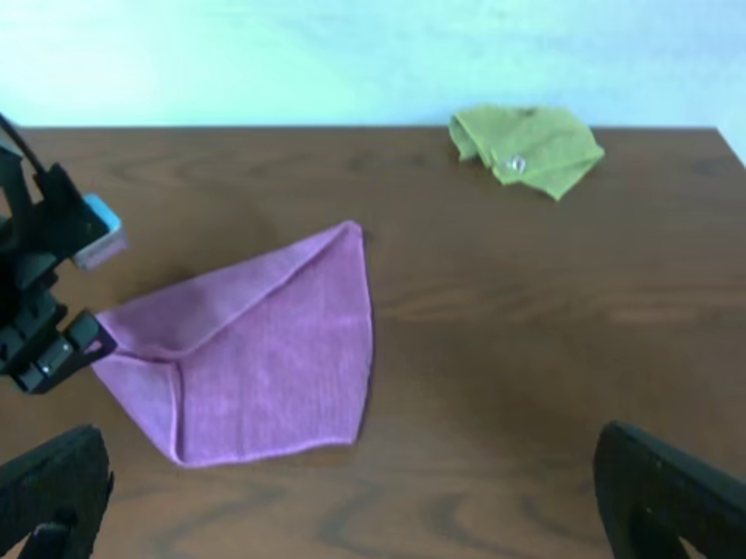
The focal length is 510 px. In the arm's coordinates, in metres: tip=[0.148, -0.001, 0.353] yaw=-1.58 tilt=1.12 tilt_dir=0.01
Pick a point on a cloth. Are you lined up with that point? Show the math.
Cloth: pixel (235, 371)
Where the gripper would land if it went straight down: below the image
Gap right in the image ≈ -0.125 m
Gap up in the image ≈ 0.217 m
Image right, in the arm's axes = (cos(yaw), sin(yaw)) = (cos(-1.58), sin(-1.58)) = (-0.009, -1.000)
Image up, in the arm's axes = (-sin(yaw), cos(yaw)) = (1.000, -0.009)
Move = gap right * image right + gap up * image up = -0.125 * (-0.009, -1.000) + 0.217 * (1.000, -0.009) = (0.218, 0.123) m
Target = tip + move = (0.148, -0.001) + (0.218, 0.123) = (0.366, 0.122) m
Distance to move = sqrt(0.218^2 + 0.123^2) = 0.250 m
Lined up (within 0.02 m)? 0.250 >= 0.02, so no
